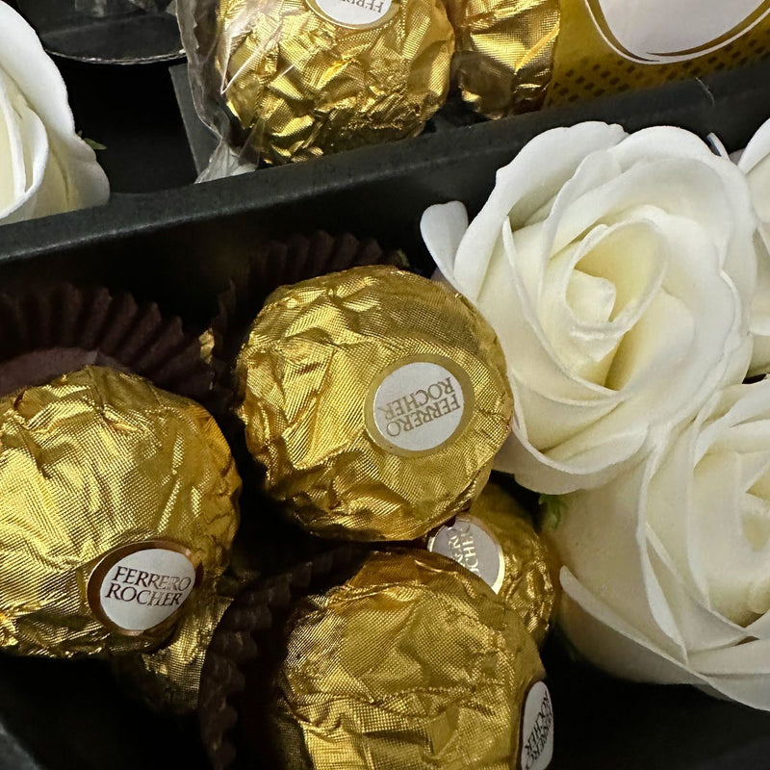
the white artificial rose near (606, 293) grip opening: 42 mm
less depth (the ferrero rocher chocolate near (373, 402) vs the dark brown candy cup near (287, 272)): the ferrero rocher chocolate
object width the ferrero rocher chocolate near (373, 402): 30 mm
